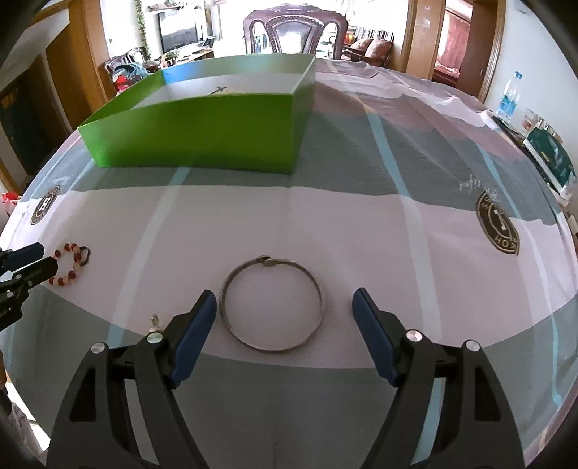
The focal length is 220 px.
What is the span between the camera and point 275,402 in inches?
3.61

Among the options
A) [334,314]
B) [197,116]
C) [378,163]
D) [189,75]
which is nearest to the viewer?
[334,314]

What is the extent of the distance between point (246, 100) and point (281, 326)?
0.149m

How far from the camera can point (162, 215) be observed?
165 millimetres

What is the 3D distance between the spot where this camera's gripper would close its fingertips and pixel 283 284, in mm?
7

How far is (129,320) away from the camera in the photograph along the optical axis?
0.114 metres

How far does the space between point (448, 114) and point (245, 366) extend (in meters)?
0.524

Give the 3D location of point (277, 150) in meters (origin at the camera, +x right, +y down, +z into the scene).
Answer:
(-0.006, -0.066, 0.169)

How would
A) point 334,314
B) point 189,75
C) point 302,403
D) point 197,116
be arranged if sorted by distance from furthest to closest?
point 189,75 → point 197,116 → point 334,314 → point 302,403

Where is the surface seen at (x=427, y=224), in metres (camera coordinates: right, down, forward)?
(0.116, -0.008, 0.156)

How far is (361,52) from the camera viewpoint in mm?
1921

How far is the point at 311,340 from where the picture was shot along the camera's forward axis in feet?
0.368

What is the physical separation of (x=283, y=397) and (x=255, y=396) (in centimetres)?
1.5

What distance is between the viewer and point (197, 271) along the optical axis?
0.137 m

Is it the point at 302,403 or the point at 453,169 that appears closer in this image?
the point at 302,403

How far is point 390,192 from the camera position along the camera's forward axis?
176mm

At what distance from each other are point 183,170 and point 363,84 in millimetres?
397

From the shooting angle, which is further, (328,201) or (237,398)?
(328,201)

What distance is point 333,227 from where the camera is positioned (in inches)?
6.11

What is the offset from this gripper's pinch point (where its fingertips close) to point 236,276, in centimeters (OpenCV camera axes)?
(-3.2, -1.0, 0.6)

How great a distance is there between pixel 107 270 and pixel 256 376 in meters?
0.140

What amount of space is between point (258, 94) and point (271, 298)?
0.437 ft

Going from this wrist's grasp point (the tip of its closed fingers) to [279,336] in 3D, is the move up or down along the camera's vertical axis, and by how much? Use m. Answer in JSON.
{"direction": "down", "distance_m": 0.020}

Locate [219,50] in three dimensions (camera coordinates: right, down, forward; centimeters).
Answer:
(-135.9, -380.1, 325.7)

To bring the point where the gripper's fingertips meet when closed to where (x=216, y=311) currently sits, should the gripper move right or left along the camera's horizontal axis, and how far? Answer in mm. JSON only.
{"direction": "left", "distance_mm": 39}

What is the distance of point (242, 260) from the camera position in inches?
5.58

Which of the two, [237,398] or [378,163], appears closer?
[237,398]
